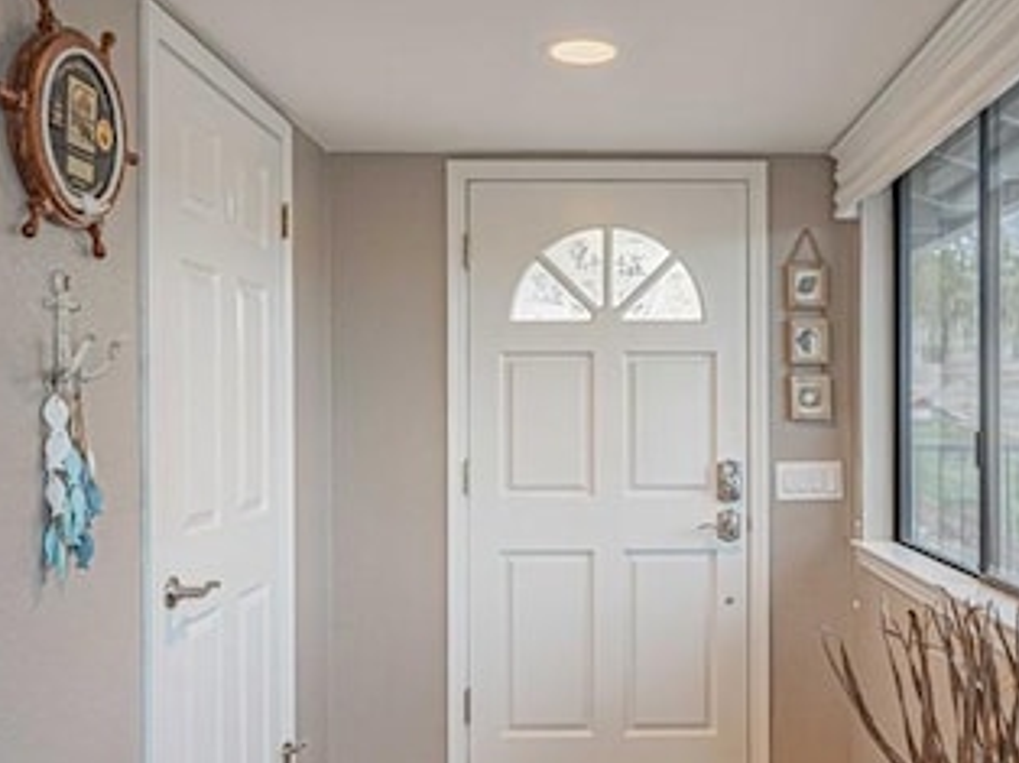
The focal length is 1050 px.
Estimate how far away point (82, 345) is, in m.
1.728
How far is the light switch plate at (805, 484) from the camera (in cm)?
338.1
